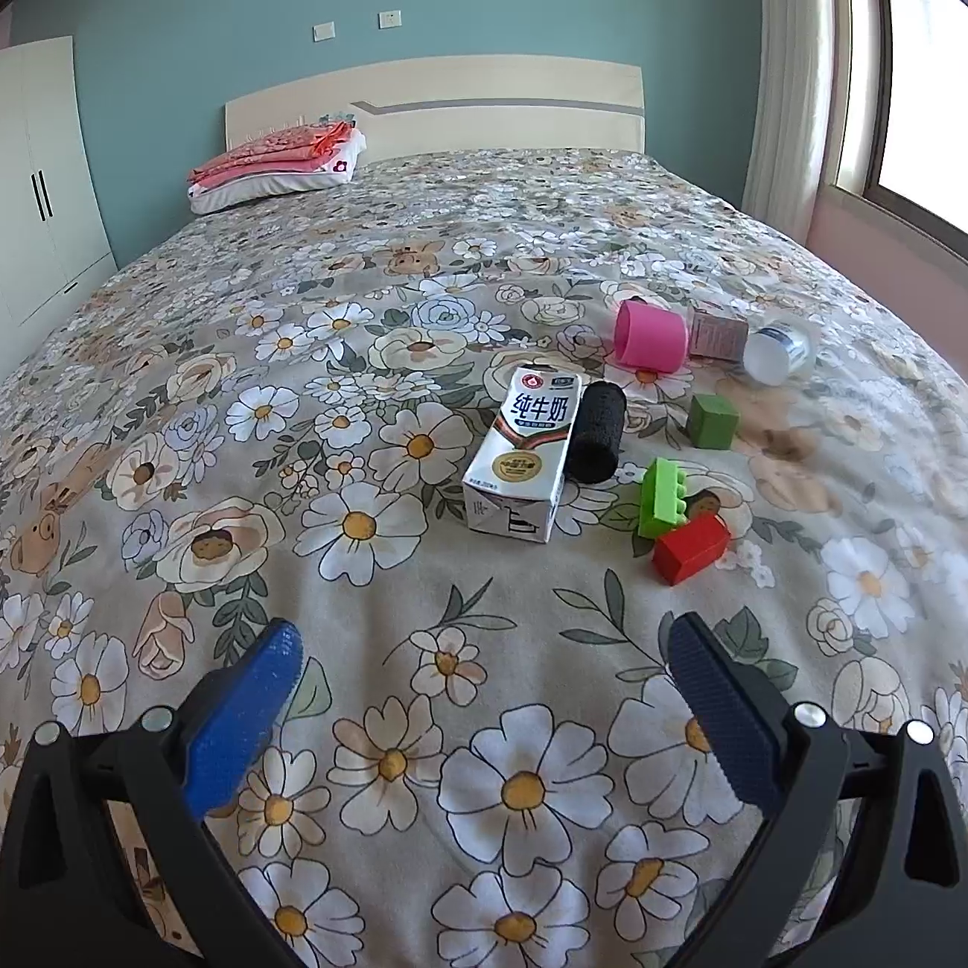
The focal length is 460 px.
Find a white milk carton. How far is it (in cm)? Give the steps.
Location: (524, 455)
Opposite edges: (482, 443), (565, 460)
Apparent size = sqrt((565 - 482)^2 + (460 - 443)^2) = 85 px
Actual size ≈ 4.8 cm
Distance from the camera = focal length * actual size / apparent size = 460 * 4.8 / 85 = 26.0 cm
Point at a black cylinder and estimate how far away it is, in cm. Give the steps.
Location: (599, 430)
Opposite edges: (572, 428), (621, 437)
Apparent size = sqrt((621 - 572)^2 + (437 - 428)^2) = 50 px
Actual size ≈ 3.1 cm
Distance from the camera = focal length * actual size / apparent size = 460 * 3.1 / 50 = 28.5 cm
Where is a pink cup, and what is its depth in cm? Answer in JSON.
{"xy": [651, 337], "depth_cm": 34.7}
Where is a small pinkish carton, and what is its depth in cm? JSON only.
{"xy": [718, 333], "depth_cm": 37.2}
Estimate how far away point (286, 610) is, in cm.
22.0
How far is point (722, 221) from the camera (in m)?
0.80
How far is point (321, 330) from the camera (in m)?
0.42
